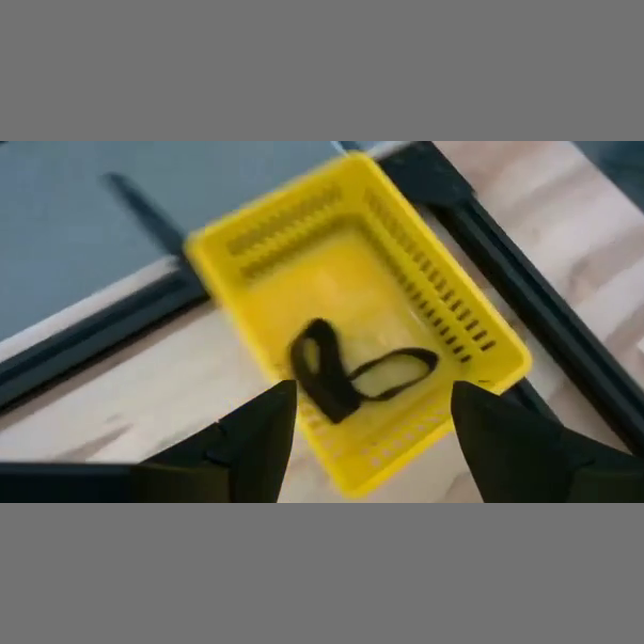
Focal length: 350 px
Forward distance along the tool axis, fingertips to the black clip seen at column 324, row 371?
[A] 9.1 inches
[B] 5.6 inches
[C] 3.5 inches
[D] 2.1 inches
C
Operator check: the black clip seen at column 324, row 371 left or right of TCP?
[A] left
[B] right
A
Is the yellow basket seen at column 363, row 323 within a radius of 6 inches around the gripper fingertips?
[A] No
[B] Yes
B
